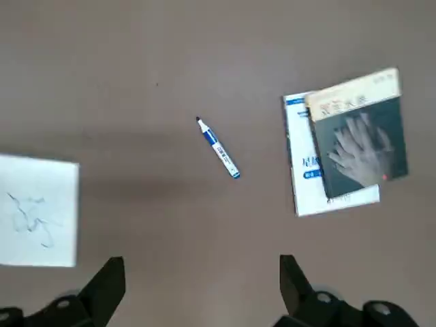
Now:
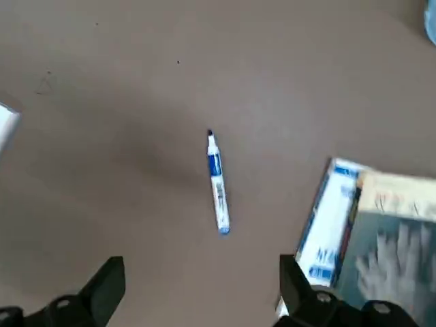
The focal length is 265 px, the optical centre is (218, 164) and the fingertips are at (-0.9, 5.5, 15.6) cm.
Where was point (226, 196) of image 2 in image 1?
[226, 153]
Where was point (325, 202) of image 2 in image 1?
[292, 127]
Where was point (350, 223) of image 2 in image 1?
[314, 133]
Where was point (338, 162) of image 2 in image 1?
[287, 97]
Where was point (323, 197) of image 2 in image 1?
[289, 125]
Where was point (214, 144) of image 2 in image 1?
[204, 124]
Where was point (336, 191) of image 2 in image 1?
[295, 117]
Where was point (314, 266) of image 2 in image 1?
[305, 171]
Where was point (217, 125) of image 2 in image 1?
[200, 111]
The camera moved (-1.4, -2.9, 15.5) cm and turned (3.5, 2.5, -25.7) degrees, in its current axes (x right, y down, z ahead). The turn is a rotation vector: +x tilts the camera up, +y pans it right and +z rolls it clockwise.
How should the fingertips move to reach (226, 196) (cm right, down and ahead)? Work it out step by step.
In image 1: (226, 153)
Lens distortion: small
Corrected for the turn = (226, 153) rotated by (-3.5, -2.5, 25.7) degrees = (215, 171)
Shift in y = 171 - 196 = -25 px
Pixels from centre = 171 - 164 = 7 px
Depth = (focal length · move down - pixels from centre · move ahead) / shift = (265 · (-2.9) - 7 · 15.5) / (-25) = (-768.5 - 108.5) / (-25) = -877 / (-25) = 35.1 cm
Right of the camera ≈ 0.9 cm
Down from the camera ≈ 4.1 cm
From the fingertips = (right, down, depth) - fingertips = (0.9, 4.1, 35.1) - (-0.9, 5.5, 15.6) = (1.8, -1.4, 19.5) cm
If I closed now, would that point be between the fingertips? no
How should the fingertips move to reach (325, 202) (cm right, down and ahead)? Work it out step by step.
In image 1: (292, 127)
Lens distortion: small
Corrected for the turn = (292, 127) rotated by (-3.5, -2.5, 25.7) degrees = (285, 176)
Shift in x = 285 - 325 = -40 px
Pixels from centre = 285 - 218 = 67 px
Depth = (focal length · move right - pixels from centre · move ahead) / shift = (265 · (-1.4) - 67 · 15.5) / (-40) = (-371 - 1038.5) / (-40) = -1409.5 / (-40) = 35.2 cm
Right of the camera = (x - centre x) · depth / focal length = (325 - 218) · 35.2 / 265 = 14.2 cm
Down from the camera = (y - centre y) · depth / focal length = (202 - 164) · 35.2 / 265 = 5.0 cm
From the fingertips = (right, down, depth) - fingertips = (14.2, 5.0, 35.2) - (-0.9, 5.5, 15.6) = (15.1, -0.5, 19.6) cm
If I closed now, would that point be between the fingertips? no
